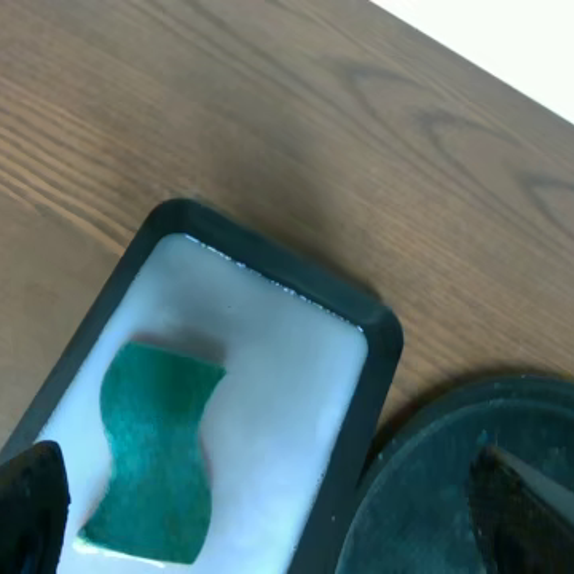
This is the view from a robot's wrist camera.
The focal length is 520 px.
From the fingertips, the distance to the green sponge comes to 22 cm.
